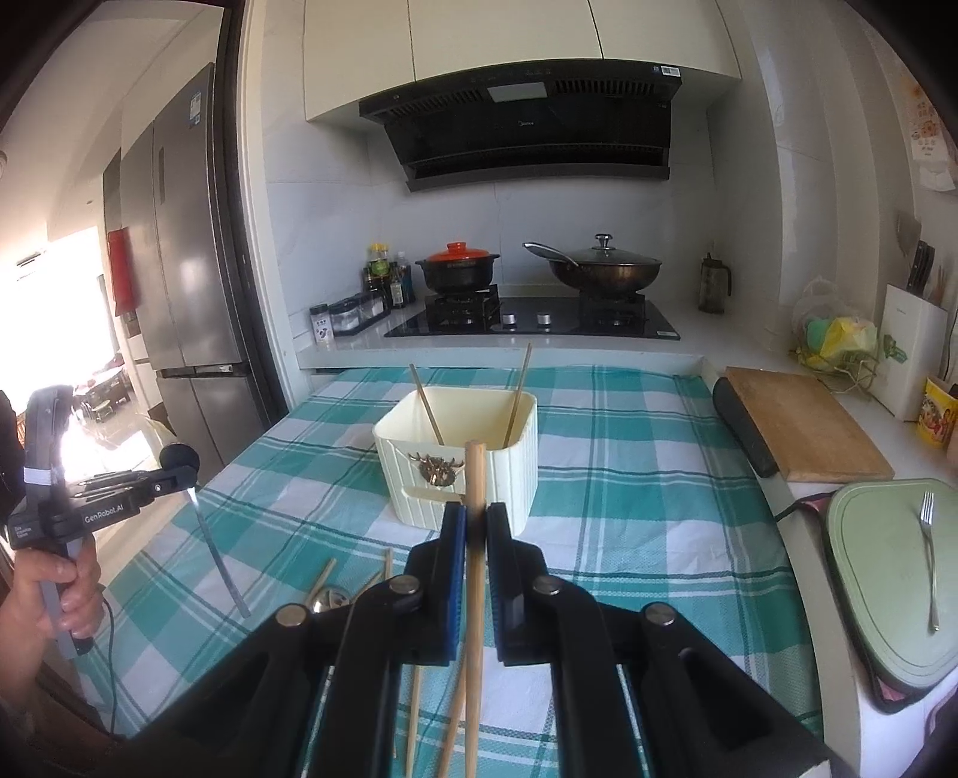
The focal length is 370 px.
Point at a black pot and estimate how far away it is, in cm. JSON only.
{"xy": [447, 276], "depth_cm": 98.1}
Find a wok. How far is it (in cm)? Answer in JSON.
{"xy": [600, 271], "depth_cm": 80.4}
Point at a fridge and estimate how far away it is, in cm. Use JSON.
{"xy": [178, 347], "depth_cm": 105.1}
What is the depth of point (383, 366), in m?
0.89
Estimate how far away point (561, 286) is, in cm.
121.2
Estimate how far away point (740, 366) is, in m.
0.59
